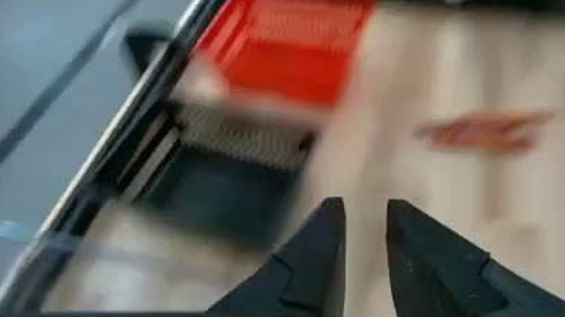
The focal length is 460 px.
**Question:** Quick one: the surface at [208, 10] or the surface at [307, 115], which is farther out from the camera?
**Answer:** The surface at [208, 10].

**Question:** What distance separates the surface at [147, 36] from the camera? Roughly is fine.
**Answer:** 506mm.

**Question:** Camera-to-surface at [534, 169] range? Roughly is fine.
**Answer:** 381mm.

